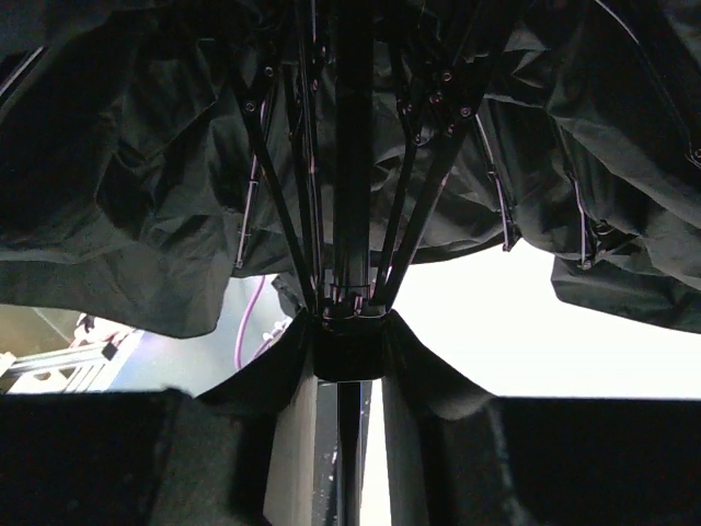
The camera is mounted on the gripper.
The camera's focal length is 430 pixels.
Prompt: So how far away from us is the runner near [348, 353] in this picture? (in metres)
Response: 0.122 m

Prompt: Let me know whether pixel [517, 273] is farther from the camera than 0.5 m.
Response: yes

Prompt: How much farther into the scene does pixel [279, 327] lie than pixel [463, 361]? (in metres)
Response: 0.179 m

